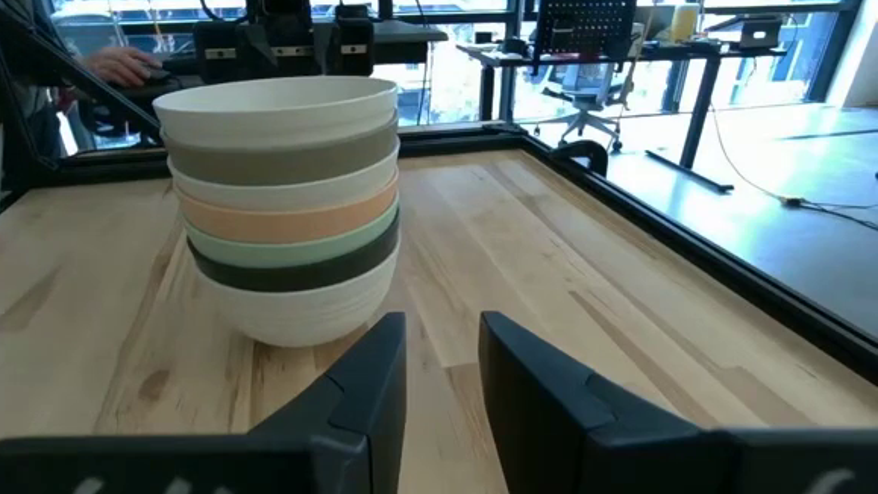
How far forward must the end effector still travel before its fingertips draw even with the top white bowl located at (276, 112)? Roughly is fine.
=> I'd say 6 in.
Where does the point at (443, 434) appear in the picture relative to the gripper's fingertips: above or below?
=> The point at (443, 434) appears below the gripper's fingertips in the picture.
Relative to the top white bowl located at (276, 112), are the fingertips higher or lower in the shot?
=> In the shot, the fingertips appear lower than the top white bowl located at (276, 112).
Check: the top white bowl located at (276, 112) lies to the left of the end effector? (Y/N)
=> Y.
